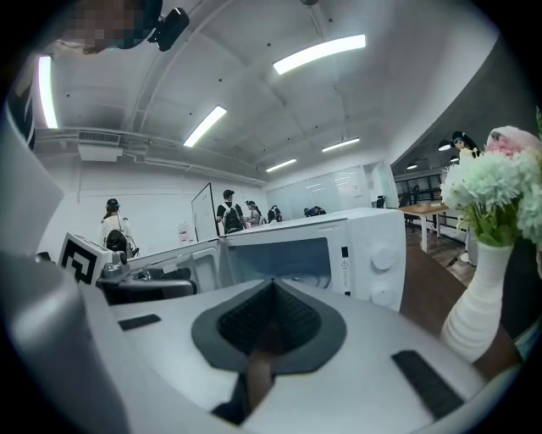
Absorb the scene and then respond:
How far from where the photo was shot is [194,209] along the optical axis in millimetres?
2441

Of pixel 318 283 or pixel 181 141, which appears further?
pixel 181 141

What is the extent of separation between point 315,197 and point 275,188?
1.846 metres

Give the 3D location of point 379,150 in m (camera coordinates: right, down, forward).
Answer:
(3.980, -2.489, 3.645)

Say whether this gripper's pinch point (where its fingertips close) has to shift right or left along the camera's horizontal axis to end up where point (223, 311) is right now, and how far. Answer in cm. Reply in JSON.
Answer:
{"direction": "left", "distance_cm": 2.0}

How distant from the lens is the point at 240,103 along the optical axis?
94.75 inches

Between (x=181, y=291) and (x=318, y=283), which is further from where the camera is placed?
(x=318, y=283)

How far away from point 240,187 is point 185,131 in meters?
2.668

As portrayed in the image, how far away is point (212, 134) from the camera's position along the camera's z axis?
320.6 centimetres

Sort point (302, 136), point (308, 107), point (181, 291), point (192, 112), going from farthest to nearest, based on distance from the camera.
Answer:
point (302, 136) > point (308, 107) > point (192, 112) > point (181, 291)

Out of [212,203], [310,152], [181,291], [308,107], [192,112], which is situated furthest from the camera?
[310,152]

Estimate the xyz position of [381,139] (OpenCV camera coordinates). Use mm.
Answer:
(4071, -2921, 3515)

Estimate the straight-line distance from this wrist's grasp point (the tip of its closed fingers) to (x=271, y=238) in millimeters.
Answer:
190

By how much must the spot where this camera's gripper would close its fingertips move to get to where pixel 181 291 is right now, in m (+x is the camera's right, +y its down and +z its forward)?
(-0.096, 0.030, 0.007)

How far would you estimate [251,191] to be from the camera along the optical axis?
208.21 inches

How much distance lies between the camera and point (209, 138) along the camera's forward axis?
131.40 inches

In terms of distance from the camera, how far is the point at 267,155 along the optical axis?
16.589 feet

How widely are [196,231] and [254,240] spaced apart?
105.71 inches

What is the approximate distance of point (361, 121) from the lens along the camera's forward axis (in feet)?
11.073

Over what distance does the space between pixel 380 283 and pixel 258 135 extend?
15.244ft

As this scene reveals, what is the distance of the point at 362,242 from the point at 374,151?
18.683ft

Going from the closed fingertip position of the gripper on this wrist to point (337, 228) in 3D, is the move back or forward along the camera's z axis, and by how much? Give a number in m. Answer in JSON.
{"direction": "forward", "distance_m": 0.128}

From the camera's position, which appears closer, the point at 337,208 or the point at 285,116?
the point at 285,116

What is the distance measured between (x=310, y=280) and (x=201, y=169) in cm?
391.9

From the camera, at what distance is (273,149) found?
15.894 feet

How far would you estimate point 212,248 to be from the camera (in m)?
0.326

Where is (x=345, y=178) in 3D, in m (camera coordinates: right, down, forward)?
(2.781, -1.477, 4.420)
